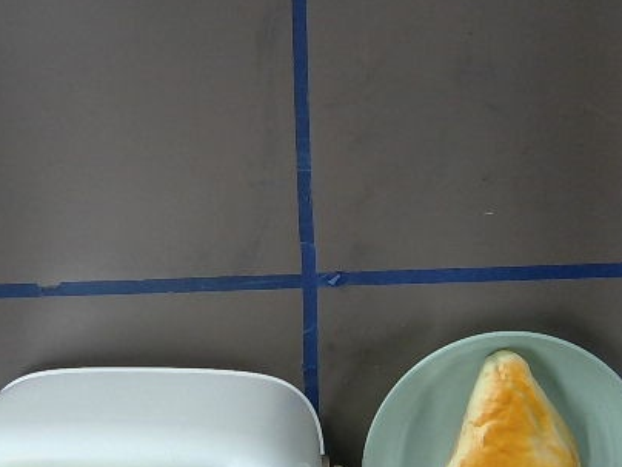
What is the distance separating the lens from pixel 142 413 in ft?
1.276

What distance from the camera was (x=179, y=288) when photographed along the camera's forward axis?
0.501 meters

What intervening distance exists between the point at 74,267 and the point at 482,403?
0.296 metres

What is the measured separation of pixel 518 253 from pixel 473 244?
3.2 centimetres

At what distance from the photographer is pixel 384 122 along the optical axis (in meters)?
0.495

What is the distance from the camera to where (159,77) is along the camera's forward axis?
0.493 metres

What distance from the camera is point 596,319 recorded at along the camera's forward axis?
0.503 metres

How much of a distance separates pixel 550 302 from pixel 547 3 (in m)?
0.205

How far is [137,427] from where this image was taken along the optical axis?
0.366m

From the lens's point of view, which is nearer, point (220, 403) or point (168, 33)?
point (220, 403)

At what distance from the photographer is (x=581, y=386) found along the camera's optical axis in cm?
49.1

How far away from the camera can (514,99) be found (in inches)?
19.49

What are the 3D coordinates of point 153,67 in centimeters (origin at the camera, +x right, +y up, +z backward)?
(-10.9, 11.4, -49.2)

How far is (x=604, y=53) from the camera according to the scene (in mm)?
494

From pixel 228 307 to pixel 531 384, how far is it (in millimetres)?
213

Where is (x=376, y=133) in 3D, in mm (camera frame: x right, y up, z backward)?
(45, 69, -496)

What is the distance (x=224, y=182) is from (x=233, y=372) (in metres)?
0.133

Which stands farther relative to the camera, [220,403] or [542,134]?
[542,134]

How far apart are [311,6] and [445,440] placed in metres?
0.316

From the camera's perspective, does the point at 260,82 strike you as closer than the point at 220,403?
No

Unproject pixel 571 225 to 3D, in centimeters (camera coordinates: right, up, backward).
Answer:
(18.2, 0.5, -49.9)
